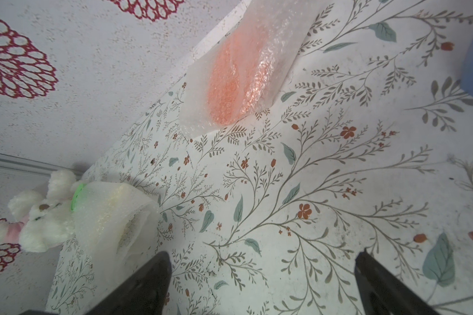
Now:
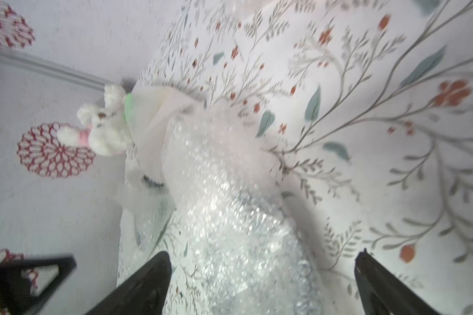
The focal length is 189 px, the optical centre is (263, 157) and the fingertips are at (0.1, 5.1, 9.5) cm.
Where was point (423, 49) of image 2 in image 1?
[290, 183]
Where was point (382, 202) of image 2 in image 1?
[279, 285]
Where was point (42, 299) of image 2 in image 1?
out of view
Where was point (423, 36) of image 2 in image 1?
[290, 176]
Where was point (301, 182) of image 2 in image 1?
[231, 271]
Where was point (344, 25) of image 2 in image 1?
[254, 159]
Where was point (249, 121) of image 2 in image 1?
[195, 218]
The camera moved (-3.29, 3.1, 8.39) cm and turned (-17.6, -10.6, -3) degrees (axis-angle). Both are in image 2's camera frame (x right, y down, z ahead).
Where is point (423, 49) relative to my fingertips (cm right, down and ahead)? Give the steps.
Match in image 1: (290, 183)
Lens distortion: small
Without the rotation = (290, 183) rotated by (17.6, 10.6, 3) degrees = (328, 127)
Shift in x = 328 − 423 = -95 px
Pixels from centre = 328 − 263 = 65 px
Depth = (focal length × move right − pixels from centre × move ahead) / shift = (189 × (-3.29) − 65 × 8.39) / (-95) = (-621.81 − 545.35) / (-95) = -1167.16 / (-95) = 12.3 cm
Right of the camera ≈ 10.5 cm
Down from the camera ≈ -6.6 cm
From the fingertips = (right, down, depth) − fingertips = (10.5, -6.6, 12.3) − (0.1, 5.1, 9.5) = (10.4, -11.7, 2.8) cm
If I closed now, would that point be between the fingertips? no
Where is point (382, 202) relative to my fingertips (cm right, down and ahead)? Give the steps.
Match in image 1: (279, 285)
Lens distortion: small
Without the rotation = (279, 285) rotated by (17.6, 10.6, 3) degrees = (306, 217)
Shift in x = 306 − 382 = -76 px
Pixels from centre = 306 − 263 = 43 px
Depth = (focal length × move right − pixels from centre × move ahead) / shift = (189 × (-3.29) − 43 × 8.39) / (-76) = (-621.81 − 360.77) / (-76) = -982.58 / (-76) = 12.9 cm
Right of the camera ≈ 8.2 cm
Down from the camera ≈ 2.9 cm
From the fingertips = (right, down, depth) − fingertips = (8.2, 2.9, 12.9) − (0.1, 5.1, 9.5) = (8.1, -2.2, 3.4) cm
If I closed now, would that point be between the fingertips? no
